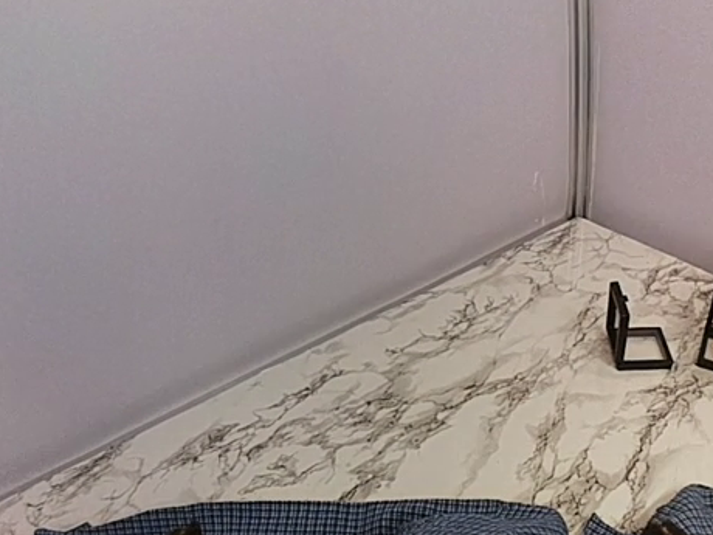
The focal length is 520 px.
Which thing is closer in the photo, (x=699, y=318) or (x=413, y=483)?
(x=413, y=483)

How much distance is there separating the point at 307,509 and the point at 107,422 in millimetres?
299

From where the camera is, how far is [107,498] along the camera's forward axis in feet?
1.626

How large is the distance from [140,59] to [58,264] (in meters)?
0.227

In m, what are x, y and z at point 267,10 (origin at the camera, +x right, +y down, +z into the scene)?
(-0.102, -0.279, 0.520)

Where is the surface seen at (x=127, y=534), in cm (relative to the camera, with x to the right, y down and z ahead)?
(-22.5, 24.8, 42.4)

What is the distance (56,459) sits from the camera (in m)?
0.557

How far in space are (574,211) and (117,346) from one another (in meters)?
0.786

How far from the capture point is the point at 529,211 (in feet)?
2.783

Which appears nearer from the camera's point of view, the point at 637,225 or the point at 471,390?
the point at 471,390

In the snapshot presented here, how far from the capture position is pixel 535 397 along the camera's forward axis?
531mm

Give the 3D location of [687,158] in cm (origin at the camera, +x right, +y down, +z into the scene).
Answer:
(50.4, -17.4, 68.0)

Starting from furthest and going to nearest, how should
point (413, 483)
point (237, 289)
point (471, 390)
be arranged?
point (237, 289)
point (471, 390)
point (413, 483)

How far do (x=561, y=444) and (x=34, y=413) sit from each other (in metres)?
0.593

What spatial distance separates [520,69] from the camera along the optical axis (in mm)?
728

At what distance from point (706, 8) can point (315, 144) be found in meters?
0.575

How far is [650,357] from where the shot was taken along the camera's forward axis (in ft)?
1.775

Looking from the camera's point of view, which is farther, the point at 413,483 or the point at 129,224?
the point at 129,224

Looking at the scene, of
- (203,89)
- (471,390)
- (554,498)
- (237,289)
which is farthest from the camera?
(237,289)

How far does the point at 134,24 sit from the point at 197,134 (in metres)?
0.138

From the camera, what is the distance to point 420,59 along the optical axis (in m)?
0.639

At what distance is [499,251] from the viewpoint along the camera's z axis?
0.811m

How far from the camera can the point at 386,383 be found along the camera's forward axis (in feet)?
1.944
